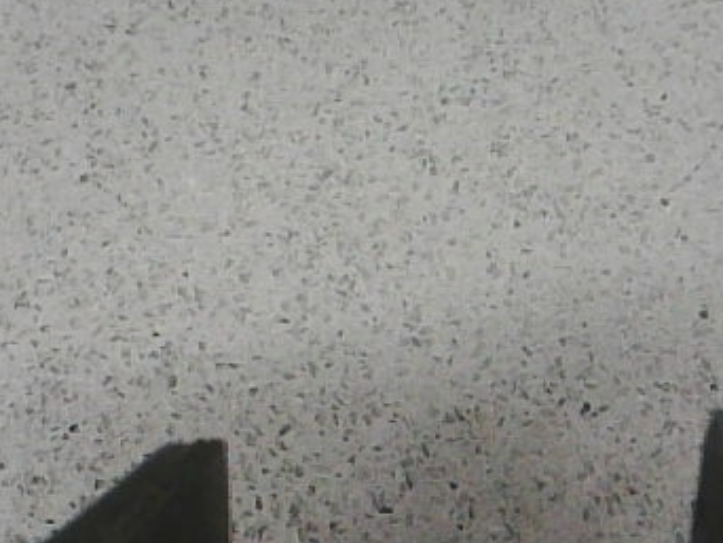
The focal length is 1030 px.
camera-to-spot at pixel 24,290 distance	293 millimeters.
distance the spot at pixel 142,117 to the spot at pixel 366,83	65 millimeters.
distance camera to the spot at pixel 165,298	288 millimeters.
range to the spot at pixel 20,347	287 millimeters.
